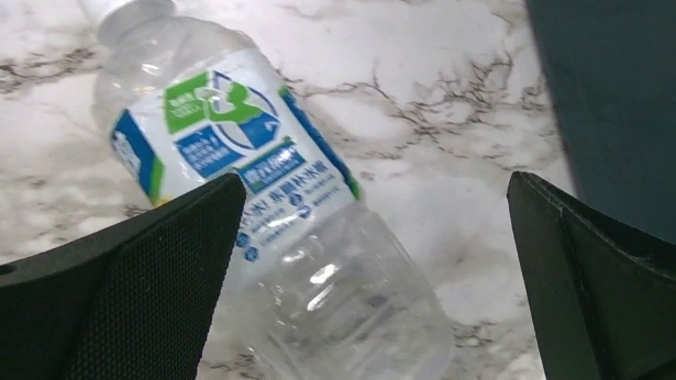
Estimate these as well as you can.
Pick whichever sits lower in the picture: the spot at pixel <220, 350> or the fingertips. The spot at pixel <220, 350>
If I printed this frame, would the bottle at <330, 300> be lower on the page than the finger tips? Yes
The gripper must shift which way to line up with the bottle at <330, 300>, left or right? Left
